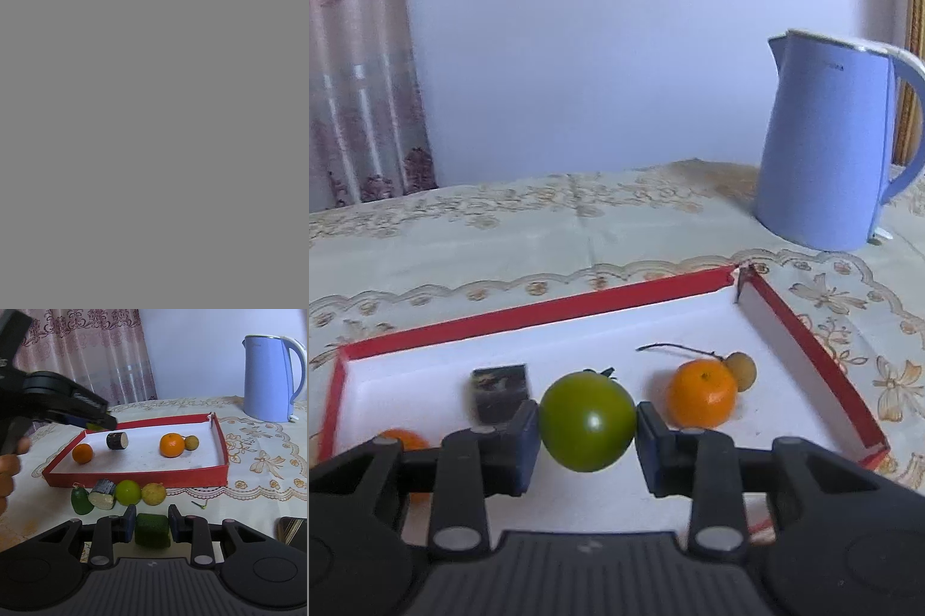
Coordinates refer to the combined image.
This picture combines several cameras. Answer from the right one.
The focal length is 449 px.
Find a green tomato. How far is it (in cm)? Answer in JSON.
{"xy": [587, 421], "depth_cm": 13.2}
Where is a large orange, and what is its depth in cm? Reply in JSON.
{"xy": [701, 394], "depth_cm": 24.5}
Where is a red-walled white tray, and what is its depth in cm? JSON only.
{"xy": [536, 312], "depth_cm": 31.2}
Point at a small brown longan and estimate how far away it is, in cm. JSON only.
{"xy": [742, 369], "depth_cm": 27.1}
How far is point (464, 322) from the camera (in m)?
0.300
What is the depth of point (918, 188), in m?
0.598
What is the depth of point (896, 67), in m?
0.323
